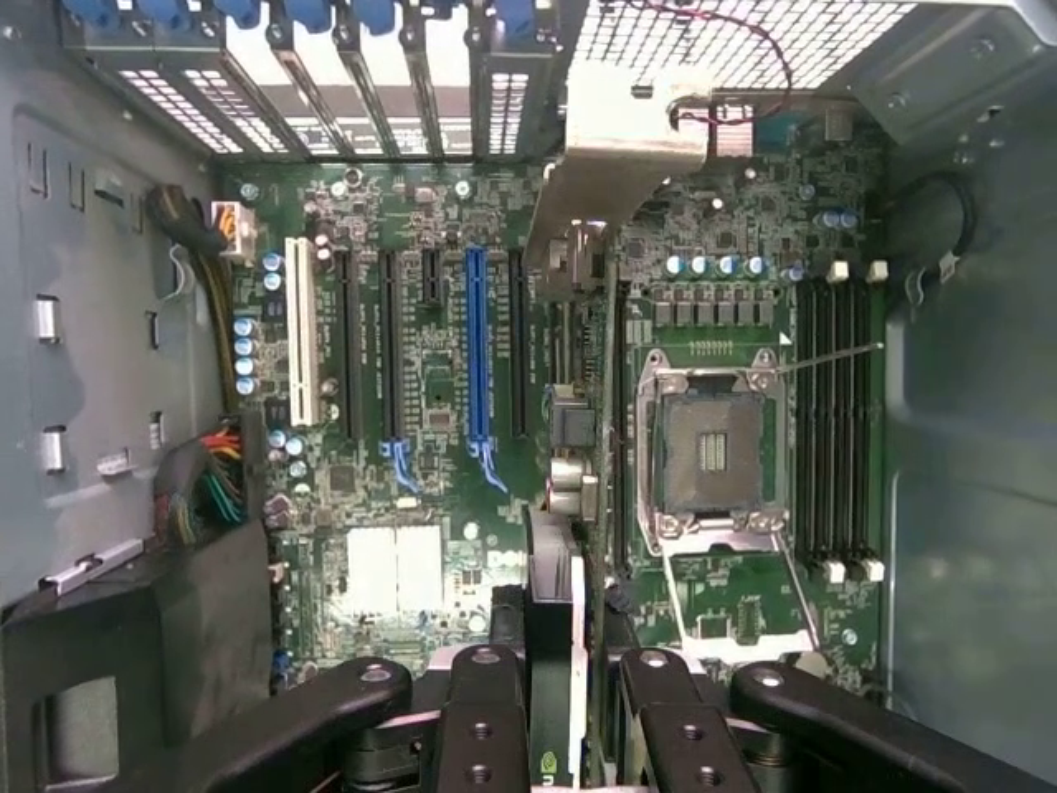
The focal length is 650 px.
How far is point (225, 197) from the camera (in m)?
0.302
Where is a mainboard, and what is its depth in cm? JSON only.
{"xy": [413, 453], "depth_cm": 31.4}
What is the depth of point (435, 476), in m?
0.315
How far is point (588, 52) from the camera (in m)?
0.243
